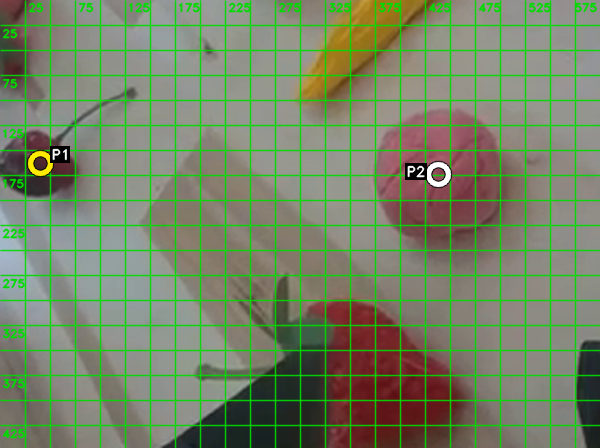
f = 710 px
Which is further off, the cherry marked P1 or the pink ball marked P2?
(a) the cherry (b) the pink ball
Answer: (a)
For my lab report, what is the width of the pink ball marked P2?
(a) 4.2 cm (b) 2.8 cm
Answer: (b)
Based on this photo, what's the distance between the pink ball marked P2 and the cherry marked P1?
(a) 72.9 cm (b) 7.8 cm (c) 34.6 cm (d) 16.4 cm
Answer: (d)
